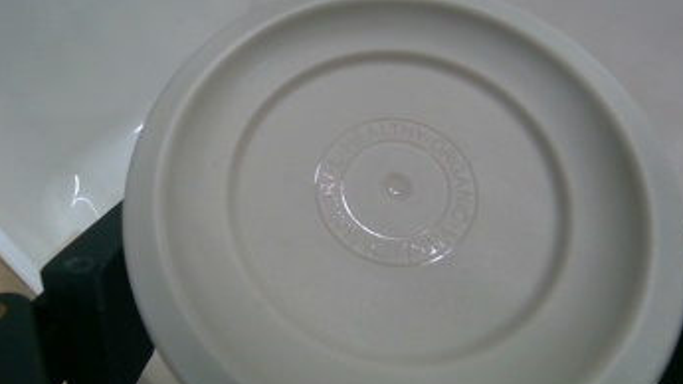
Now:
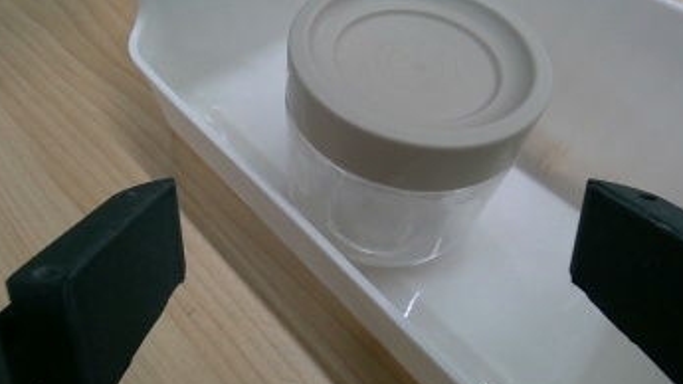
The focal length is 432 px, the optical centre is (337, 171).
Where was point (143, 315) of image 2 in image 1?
on the gripper
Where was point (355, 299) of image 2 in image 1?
out of view
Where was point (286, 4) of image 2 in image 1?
[195, 22]
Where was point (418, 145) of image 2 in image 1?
out of view
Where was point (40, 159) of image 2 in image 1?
out of view
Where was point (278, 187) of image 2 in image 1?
hidden
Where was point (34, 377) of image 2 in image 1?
on the gripper
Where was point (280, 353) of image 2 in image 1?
out of view
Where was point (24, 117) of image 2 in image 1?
out of view
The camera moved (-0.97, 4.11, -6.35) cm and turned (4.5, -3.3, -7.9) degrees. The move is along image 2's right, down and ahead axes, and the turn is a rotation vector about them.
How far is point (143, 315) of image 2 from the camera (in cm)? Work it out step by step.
Match in image 1: it moves with the camera, so can't triangulate
Depth ≈ 7.6 cm
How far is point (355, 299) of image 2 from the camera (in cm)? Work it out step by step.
Match in image 1: out of view, so can't triangulate
Depth ≈ 14.0 cm
